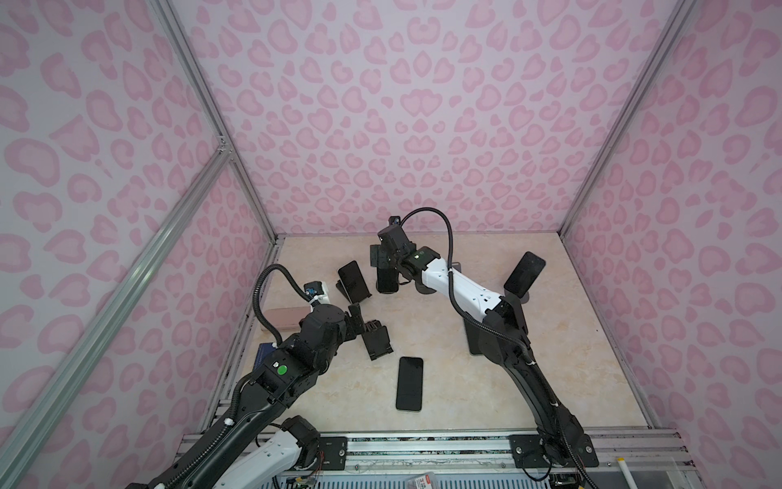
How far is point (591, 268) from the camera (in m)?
1.116
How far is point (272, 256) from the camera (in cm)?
119.3
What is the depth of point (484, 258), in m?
1.163
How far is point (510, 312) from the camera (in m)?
0.638
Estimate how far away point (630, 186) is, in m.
0.925
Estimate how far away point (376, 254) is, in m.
0.882
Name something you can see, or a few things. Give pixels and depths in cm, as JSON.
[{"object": "teal-edged phone on round stand", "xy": [409, 384], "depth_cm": 84.9}, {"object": "black folding stand, front", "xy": [376, 348], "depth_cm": 89.5}]
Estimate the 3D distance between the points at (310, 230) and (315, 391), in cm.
64.4
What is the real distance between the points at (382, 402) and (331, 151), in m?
0.778
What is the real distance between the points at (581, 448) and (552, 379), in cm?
17.2
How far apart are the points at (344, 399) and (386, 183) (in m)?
0.709
